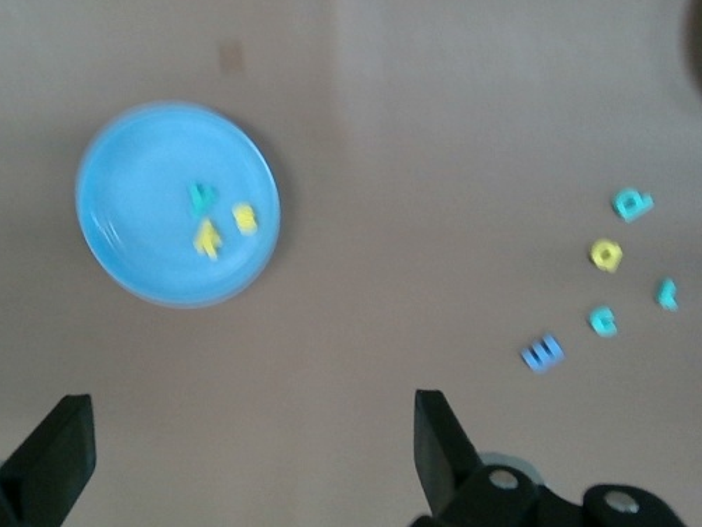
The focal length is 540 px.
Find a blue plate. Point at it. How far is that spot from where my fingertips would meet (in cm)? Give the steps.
Where the fingertips would meet: at (257, 402), depth ≈ 16.4 cm
Blue plate: at (169, 169), depth ≈ 53.9 cm
Ahead = object depth - fingertip depth = 53.9 - 16.4 = 37.5 cm
Right of the fingertips ≈ -11.0 cm
Down from the fingertips ≈ -9.0 cm
Distance = √(ahead² + right² + down²) = √(37.5² + (-11.0)² + (-9.0)²) = 40.1 cm
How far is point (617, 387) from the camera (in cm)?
57.3
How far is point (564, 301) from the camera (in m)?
0.555
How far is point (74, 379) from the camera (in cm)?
60.0
